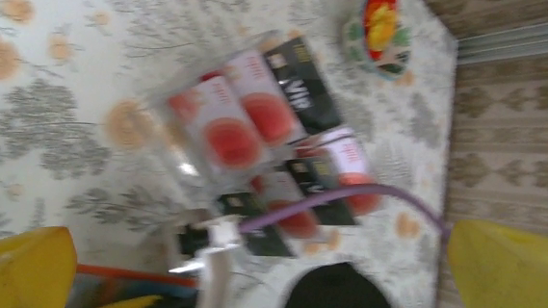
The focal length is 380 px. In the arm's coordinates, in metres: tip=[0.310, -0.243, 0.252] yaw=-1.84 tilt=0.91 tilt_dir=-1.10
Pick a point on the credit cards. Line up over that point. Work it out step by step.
Credit cards: pixel (236, 118)
Where the gripper would land: (31, 183)
Offset right in the picture ≈ 0.129 m
Offset up in the picture ≈ 0.047 m
Picture right, in the arm's axes = (cos(yaw), sin(yaw)) = (cos(-1.84), sin(-1.84)) = (-0.266, -0.964)
Picture up, in the arm's axes = (-sin(yaw), cos(yaw)) = (0.964, -0.266)
Move = offset right × picture right + offset up × picture up = 0.129 × (-0.266, -0.964) + 0.047 × (0.964, -0.266) = (0.011, -0.137) m
New position = tip + move = (0.310, -0.243) + (0.011, -0.137) = (0.321, -0.380) m
Distance to move = √(0.011² + (-0.137)²) = 0.137 m
Lined up to begin with (within 0.02 m)? 0.137 ≥ 0.02, so no
